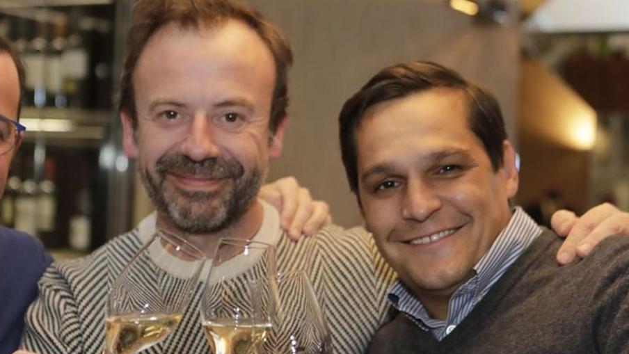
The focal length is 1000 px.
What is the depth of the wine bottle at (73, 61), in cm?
421.1
